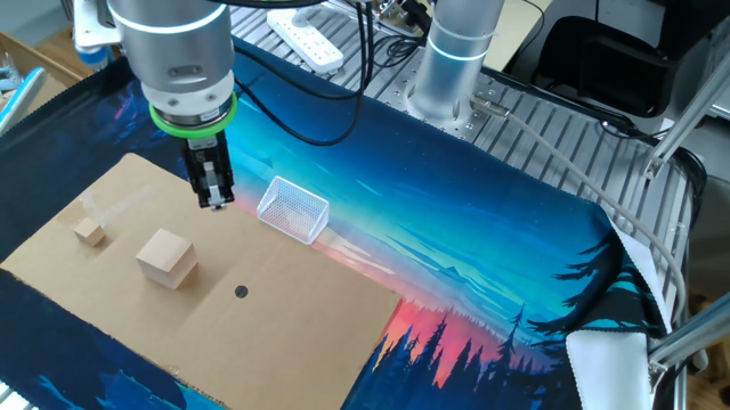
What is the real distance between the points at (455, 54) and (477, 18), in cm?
8.4
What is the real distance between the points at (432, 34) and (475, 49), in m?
0.09
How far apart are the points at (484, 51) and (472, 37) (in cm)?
6.2
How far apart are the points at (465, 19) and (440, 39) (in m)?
0.07
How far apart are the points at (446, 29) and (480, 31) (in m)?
0.06
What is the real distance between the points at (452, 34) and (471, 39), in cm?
3.8
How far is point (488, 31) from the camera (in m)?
0.98
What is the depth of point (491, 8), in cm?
93.5
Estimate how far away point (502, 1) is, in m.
0.94
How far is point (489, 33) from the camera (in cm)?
98.9
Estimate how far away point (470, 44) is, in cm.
99.1
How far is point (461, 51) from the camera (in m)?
1.00
